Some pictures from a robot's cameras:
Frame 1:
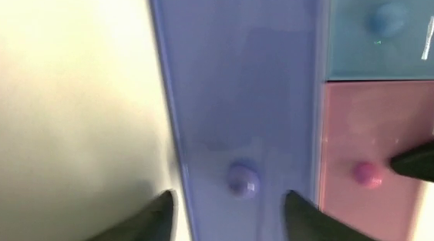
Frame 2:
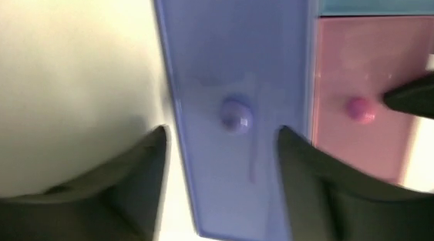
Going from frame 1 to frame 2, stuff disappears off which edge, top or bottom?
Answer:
top
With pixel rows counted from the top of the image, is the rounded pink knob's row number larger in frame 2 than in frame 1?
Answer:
no
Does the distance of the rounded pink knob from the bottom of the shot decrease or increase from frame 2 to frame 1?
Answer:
decrease
